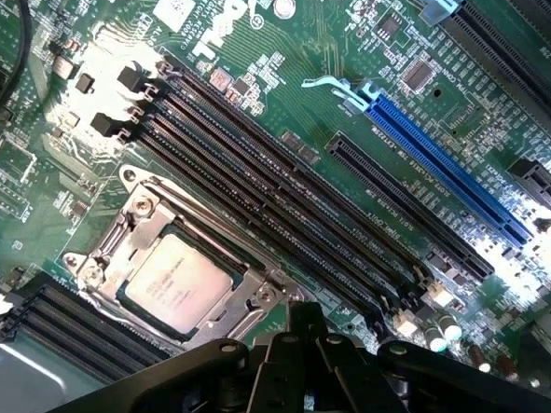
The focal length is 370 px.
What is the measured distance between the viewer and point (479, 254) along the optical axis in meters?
0.153

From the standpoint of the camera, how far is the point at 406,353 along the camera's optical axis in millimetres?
100

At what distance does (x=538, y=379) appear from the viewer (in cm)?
17.1

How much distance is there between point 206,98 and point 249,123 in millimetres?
19

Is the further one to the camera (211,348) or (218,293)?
(218,293)

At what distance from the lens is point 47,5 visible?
140 millimetres

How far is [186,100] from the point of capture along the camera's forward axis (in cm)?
14.7

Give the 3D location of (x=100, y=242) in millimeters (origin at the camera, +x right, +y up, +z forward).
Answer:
(-80, -17, 167)

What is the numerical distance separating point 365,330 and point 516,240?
7.9 cm

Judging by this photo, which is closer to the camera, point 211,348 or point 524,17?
point 211,348

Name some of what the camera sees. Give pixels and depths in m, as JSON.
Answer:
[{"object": "motherboard", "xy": [424, 42], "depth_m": 0.137}, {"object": "cpu", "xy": [175, 285], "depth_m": 0.169}]

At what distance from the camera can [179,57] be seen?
0.144m

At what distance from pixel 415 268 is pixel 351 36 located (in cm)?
10.0

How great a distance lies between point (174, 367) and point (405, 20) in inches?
5.45

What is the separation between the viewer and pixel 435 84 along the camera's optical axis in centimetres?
14.2

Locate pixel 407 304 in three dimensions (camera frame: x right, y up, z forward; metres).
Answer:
(0.058, -0.043, 0.159)

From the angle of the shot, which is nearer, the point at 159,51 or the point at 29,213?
the point at 159,51

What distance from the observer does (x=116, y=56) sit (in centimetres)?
14.5
